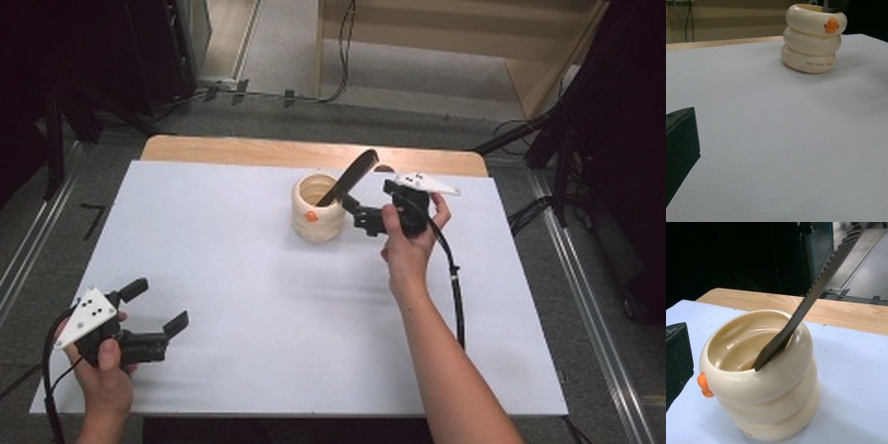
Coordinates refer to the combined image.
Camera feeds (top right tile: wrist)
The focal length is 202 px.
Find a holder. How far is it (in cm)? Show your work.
Position in the image: (814, 39)
Edges: (784, 31), (839, 47)
Size in the image = sqrt((839 - 784)^2 + (47 - 31)^2) = 57 px
Real size: about 9.6 cm
Depth = focal length * real size / size in the image = 202 * 9.6 / 57 = 34.0 cm
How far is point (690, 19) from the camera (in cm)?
137.2
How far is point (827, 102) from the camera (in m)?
0.28
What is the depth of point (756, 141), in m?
0.20
